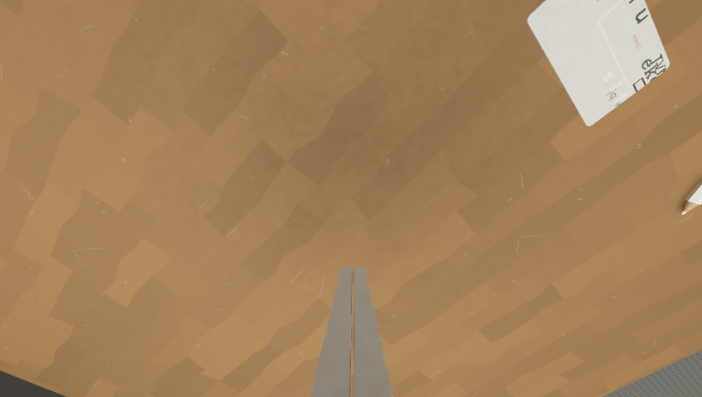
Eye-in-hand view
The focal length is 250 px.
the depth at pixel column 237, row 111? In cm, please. 16.5 cm.
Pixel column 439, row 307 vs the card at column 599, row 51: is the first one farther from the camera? Yes.
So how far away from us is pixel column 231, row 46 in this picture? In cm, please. 15.1 cm.
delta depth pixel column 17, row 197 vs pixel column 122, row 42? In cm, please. 3.7 cm.
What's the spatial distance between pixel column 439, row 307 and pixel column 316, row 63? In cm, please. 22.5 cm.
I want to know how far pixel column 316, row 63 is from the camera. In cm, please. 15.5 cm.
